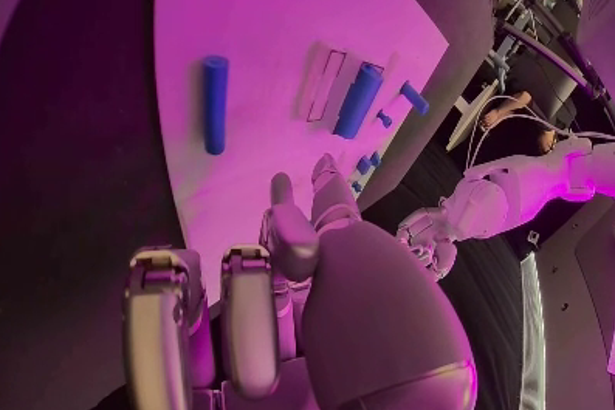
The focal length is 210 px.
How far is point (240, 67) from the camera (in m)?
0.108
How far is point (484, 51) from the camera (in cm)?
41.7
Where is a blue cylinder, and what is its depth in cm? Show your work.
Pixel: (214, 104)
Opposite edges: (215, 56), (215, 153)
Size in pixels = 153 - 56 = 97 px
Physical size: about 5.0 cm
Depth = focal length * physical size / size in pixels = 210 * 5.0 / 97 = 10.8 cm
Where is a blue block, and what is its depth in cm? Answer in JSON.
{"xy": [357, 99], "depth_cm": 17.5}
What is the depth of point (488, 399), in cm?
97.5
